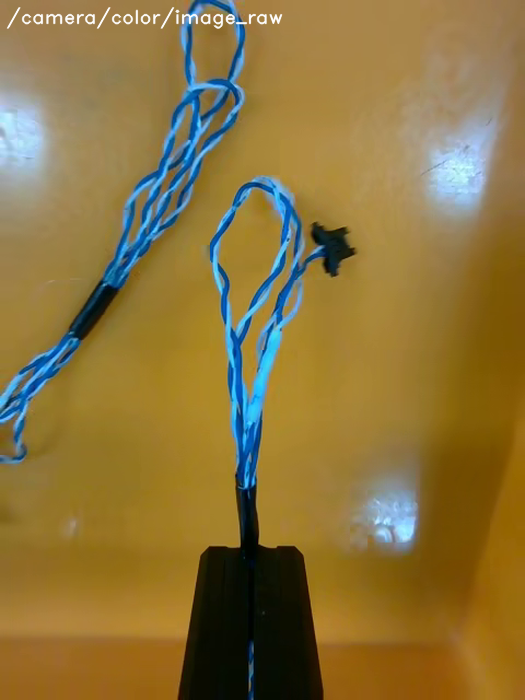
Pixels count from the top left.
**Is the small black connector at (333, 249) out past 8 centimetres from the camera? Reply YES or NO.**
YES.

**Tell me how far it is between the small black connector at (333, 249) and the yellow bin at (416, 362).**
Around 4.7 centimetres.

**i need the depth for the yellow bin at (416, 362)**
Around 14.3 centimetres.

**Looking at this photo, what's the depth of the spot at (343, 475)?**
Around 15.6 centimetres.

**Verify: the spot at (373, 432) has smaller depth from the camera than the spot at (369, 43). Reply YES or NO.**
NO.

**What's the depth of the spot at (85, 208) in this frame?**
Around 12.5 centimetres.

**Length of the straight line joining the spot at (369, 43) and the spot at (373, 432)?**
Around 11.7 centimetres.

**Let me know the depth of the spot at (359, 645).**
Around 18.1 centimetres.

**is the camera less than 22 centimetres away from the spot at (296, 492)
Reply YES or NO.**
YES.

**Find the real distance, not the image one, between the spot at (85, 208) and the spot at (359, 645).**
Around 19.9 centimetres.

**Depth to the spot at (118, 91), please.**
Around 11.6 centimetres.

